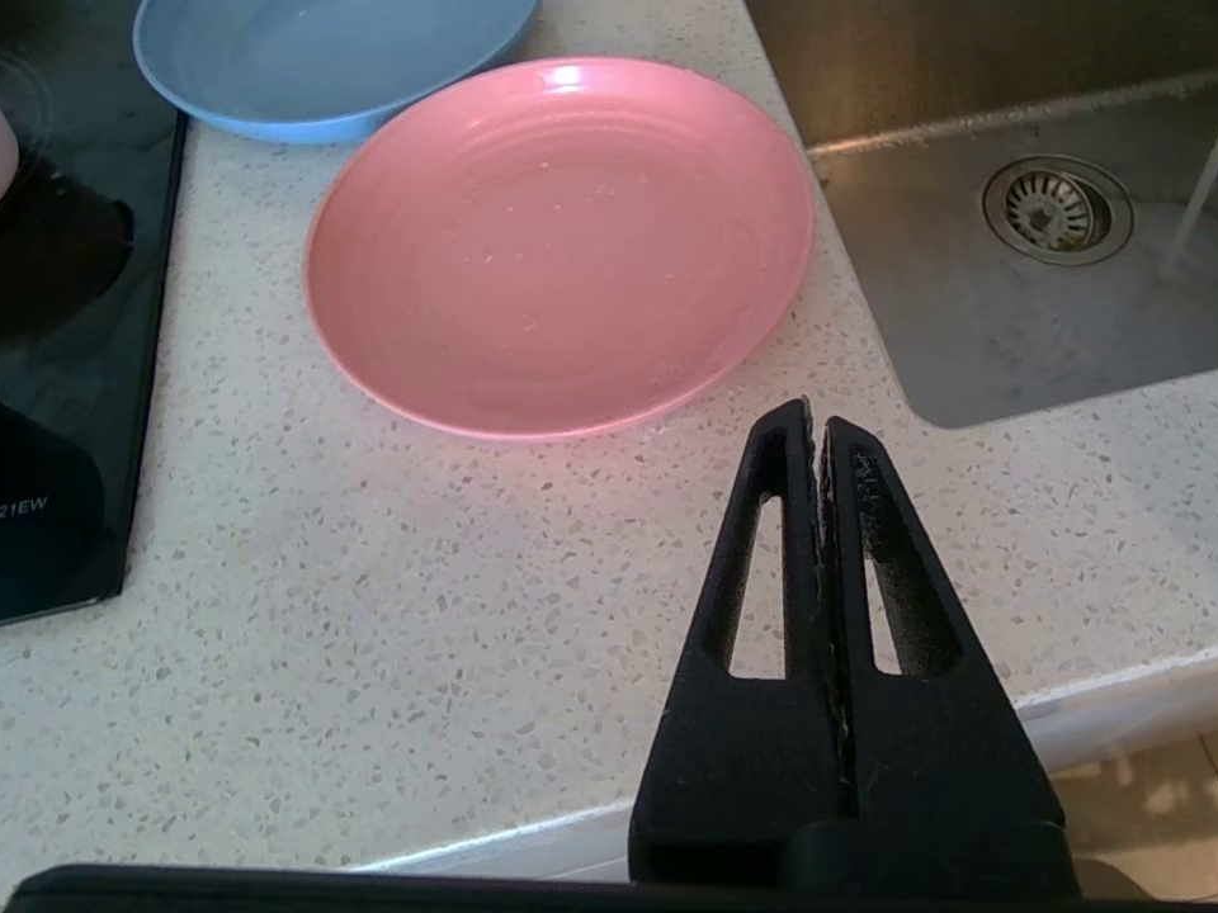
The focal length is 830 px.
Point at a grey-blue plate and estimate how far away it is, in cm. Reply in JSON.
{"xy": [294, 71], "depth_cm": 43.9}
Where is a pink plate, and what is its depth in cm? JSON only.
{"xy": [565, 232], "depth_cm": 37.2}
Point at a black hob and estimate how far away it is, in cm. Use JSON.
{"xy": [41, 287], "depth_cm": 36.7}
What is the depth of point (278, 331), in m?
0.352
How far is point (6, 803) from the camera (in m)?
0.259
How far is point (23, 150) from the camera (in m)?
0.414
